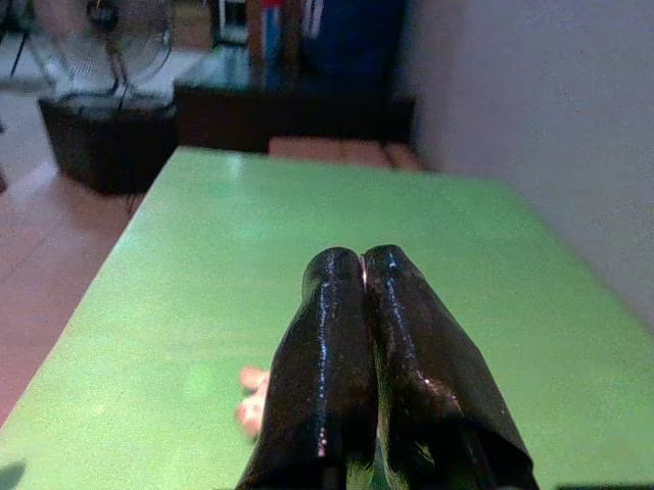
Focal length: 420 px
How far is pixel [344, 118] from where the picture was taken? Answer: 88.9 centimetres
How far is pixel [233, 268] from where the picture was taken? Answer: 34.3 centimetres
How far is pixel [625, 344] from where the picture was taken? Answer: 32.3 centimetres
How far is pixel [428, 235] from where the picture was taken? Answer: 42.7 centimetres
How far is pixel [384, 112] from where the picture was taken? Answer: 89.2 centimetres
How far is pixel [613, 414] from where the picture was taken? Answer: 26.3 centimetres
